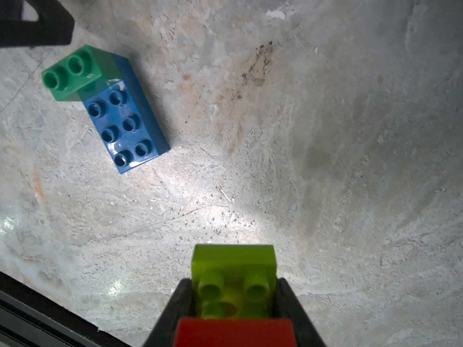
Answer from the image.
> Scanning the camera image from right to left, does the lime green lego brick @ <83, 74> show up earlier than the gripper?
no
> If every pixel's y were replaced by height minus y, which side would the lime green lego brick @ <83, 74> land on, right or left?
left
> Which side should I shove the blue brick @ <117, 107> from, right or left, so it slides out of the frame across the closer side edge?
right
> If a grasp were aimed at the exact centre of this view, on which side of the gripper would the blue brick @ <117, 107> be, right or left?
left
